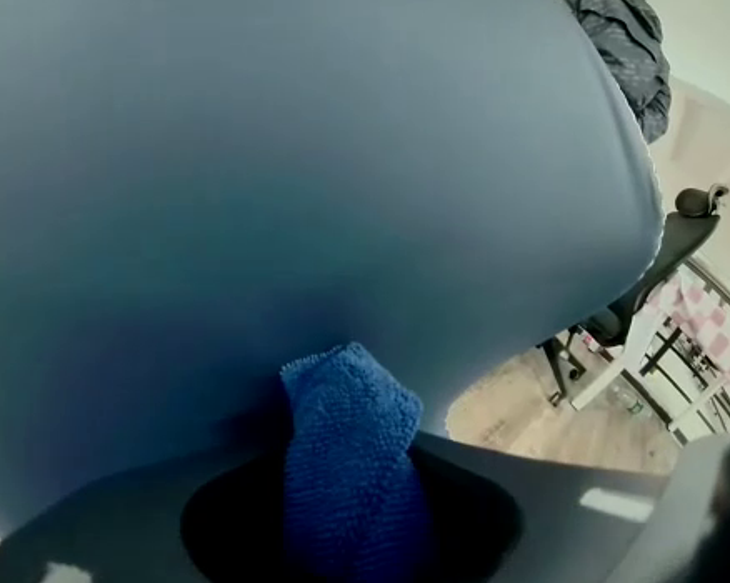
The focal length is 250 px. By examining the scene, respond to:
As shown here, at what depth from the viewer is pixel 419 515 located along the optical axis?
0.197 feet

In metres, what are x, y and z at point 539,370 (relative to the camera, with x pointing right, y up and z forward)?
(0.882, -0.388, 1.108)

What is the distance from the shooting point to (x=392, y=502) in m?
0.061

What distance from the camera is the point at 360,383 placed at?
0.289ft

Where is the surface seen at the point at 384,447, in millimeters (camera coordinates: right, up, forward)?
(7, -49, 71)

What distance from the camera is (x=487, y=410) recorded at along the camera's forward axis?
80.0cm

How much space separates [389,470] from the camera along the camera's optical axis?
66 millimetres

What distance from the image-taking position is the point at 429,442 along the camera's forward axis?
0.250 ft

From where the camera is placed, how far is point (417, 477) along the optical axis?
0.068 metres

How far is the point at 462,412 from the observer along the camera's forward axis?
0.769 m

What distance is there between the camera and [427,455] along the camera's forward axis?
2.72 inches
